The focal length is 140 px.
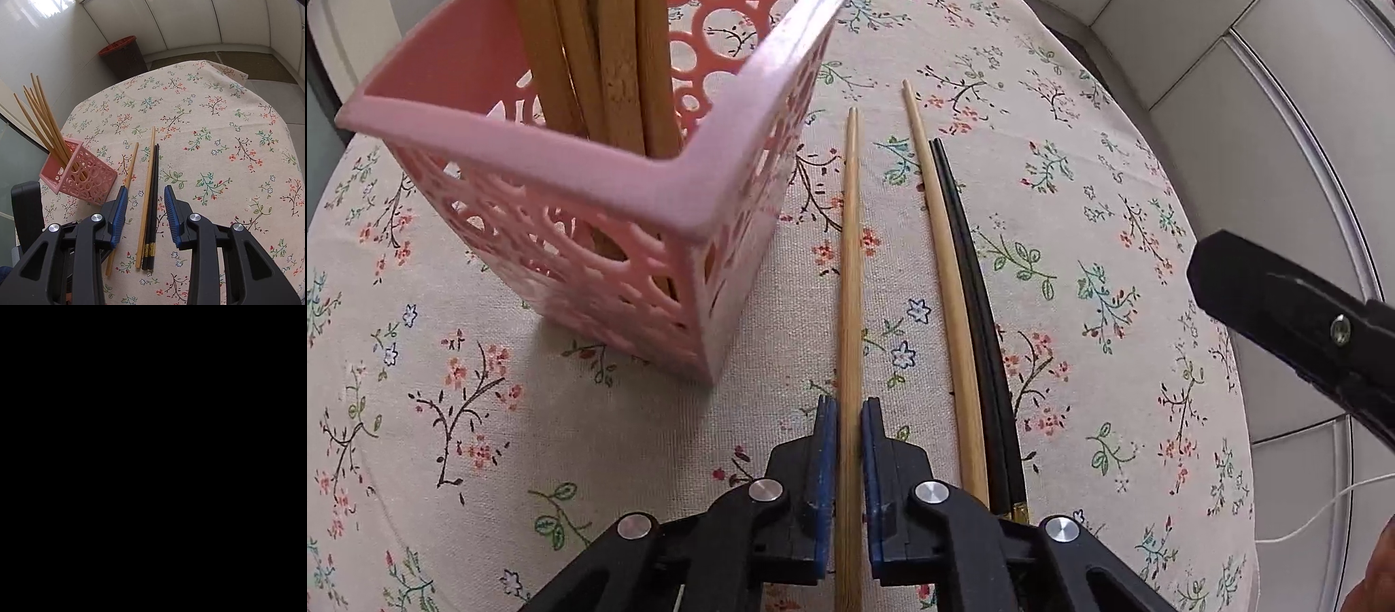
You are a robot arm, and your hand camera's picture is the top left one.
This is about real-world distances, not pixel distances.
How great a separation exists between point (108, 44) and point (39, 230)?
3.899 feet

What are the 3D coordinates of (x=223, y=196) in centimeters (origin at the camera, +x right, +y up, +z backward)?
(9.5, -5.8, -17.0)

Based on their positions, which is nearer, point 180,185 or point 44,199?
point 180,185

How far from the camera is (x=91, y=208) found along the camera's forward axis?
23.3cm

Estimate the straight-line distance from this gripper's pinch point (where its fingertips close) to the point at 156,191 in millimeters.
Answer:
81

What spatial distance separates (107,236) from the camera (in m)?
0.062

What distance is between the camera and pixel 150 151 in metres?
0.247

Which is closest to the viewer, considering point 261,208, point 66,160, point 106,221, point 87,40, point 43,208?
point 106,221

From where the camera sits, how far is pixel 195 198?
0.184 metres

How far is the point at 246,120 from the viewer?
0.209 meters

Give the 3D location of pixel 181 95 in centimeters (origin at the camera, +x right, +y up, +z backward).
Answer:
(6.2, 12.3, -28.9)

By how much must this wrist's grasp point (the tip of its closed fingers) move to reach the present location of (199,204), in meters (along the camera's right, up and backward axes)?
(0.068, -0.030, -0.049)

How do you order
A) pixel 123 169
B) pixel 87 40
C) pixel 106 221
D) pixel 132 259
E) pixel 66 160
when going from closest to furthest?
pixel 106 221, pixel 132 259, pixel 66 160, pixel 123 169, pixel 87 40

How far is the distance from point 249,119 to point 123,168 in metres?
0.243

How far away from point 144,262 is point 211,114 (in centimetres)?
26.5

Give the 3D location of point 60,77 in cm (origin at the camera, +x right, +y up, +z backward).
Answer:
(-44.3, 37.2, -53.5)

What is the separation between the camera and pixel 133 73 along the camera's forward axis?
83.1 centimetres

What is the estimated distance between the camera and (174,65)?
1.120 feet

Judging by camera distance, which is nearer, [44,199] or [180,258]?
[180,258]

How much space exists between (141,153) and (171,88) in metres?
0.172

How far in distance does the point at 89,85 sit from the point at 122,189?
32.24 inches

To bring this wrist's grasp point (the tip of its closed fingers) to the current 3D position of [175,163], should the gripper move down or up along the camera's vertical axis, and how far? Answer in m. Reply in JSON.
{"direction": "up", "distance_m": 0.022}

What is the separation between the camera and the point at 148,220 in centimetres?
18.7

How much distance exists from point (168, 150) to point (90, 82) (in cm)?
75.1

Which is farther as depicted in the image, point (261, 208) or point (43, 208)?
point (43, 208)

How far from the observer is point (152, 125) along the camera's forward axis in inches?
11.01

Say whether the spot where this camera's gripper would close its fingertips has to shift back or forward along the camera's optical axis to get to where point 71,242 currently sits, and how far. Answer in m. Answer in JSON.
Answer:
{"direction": "back", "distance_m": 0.072}
